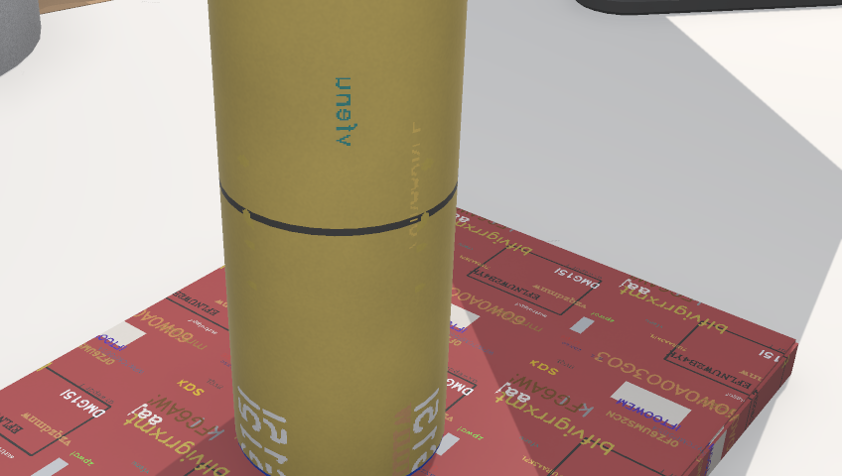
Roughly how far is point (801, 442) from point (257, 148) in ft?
0.589

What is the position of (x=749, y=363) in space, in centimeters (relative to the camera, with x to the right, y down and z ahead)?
(9.4, 3.6, 32.9)

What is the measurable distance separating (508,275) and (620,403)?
0.068 meters

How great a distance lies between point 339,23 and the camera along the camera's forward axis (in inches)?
8.39

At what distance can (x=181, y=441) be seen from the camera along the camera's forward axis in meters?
0.293

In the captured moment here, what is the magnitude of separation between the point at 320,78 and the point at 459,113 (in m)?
0.038

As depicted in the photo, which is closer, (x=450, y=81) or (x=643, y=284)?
(x=450, y=81)

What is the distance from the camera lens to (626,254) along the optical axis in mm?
403

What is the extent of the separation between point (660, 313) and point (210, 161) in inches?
7.67

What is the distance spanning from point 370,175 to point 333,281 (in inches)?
1.02

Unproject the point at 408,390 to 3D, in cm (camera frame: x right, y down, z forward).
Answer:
(-0.3, 3.5, 26.4)

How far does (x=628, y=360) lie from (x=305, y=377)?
0.366ft

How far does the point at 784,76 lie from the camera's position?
548mm

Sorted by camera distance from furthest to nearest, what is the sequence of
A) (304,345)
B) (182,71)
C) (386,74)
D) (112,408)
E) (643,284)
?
(182,71) > (643,284) > (112,408) > (304,345) > (386,74)

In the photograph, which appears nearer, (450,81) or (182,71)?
(450,81)

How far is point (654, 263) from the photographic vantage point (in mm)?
398

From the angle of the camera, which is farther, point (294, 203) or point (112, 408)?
point (112, 408)

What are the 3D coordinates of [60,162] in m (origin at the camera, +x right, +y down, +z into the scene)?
(-0.140, -0.030, 0.450)

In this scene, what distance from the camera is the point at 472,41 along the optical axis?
1.890 feet

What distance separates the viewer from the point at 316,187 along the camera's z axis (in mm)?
231

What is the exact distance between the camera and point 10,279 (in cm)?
37.7

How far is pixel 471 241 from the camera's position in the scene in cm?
38.3

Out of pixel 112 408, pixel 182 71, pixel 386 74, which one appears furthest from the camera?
pixel 182 71
